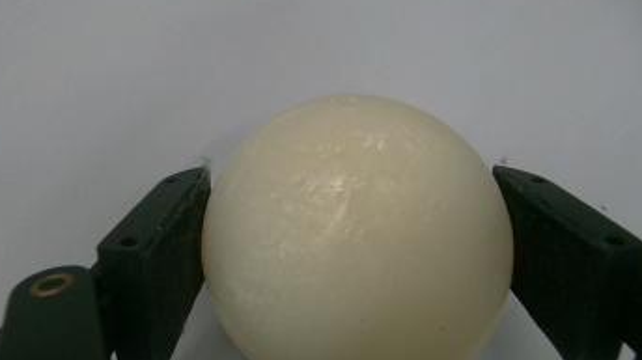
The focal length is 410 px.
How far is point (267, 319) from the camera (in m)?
0.07
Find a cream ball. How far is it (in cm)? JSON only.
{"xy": [359, 226], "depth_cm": 7.2}
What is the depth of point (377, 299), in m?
0.07
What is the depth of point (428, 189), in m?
0.08
